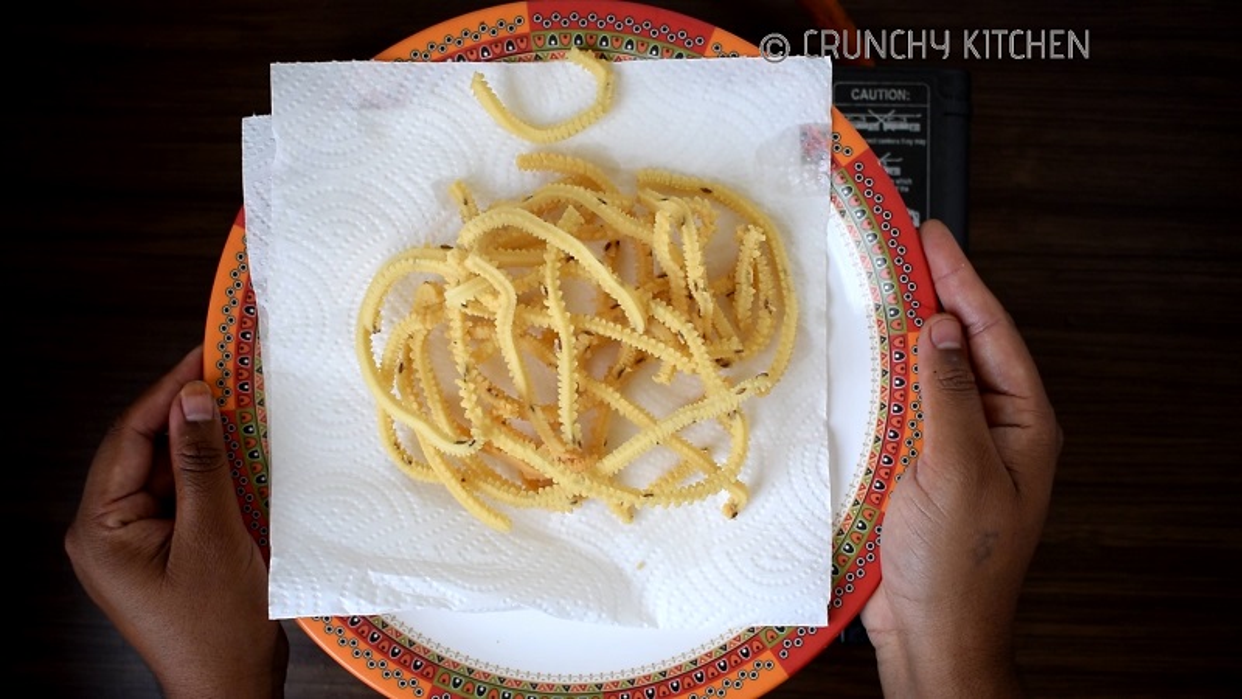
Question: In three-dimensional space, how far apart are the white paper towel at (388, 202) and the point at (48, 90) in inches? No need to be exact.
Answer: 7 inches.

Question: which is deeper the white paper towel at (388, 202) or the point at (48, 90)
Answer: The point at (48, 90).

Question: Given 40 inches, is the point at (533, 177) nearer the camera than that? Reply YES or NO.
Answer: YES.

